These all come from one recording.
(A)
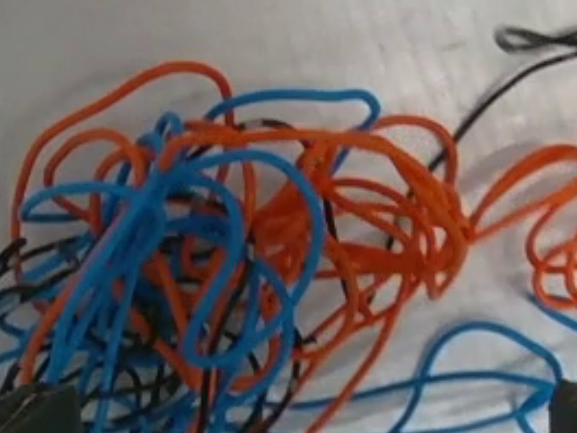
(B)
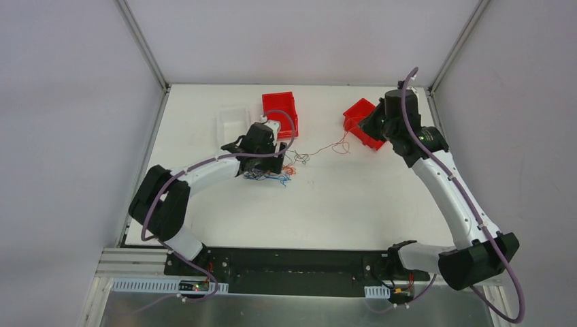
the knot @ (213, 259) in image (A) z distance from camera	0.179 m
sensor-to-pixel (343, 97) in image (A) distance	0.194 m
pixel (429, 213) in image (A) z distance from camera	0.192 m
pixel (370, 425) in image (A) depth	0.204 m
